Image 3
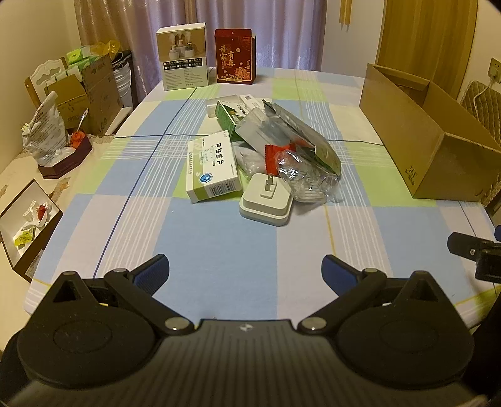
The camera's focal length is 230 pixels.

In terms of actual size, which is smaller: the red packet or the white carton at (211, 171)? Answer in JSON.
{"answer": "white carton"}

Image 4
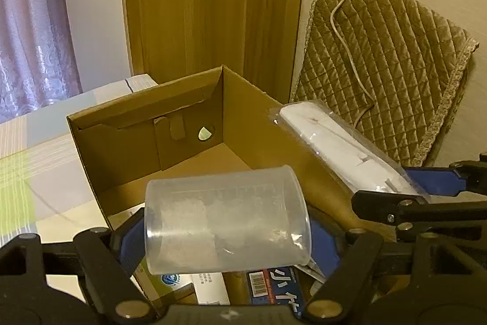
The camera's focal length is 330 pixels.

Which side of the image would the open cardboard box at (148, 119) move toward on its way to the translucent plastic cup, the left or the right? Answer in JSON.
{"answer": "right"}

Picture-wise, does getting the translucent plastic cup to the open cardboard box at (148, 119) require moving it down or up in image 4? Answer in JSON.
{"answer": "up"}

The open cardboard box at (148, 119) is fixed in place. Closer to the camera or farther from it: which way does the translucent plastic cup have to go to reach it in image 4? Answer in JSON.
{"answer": "farther"}

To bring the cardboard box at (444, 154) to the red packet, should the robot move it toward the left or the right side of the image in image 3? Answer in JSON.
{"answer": "left"}

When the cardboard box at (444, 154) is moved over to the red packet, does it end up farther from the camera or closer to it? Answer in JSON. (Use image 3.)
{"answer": "farther"}

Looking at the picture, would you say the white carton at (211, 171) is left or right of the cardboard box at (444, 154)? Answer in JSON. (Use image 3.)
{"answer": "left"}

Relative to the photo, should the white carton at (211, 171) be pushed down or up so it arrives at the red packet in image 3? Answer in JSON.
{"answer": "up"}

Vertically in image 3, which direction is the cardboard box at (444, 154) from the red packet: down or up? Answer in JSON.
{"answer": "down"}

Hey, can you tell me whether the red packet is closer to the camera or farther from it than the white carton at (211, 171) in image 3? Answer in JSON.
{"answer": "farther"}

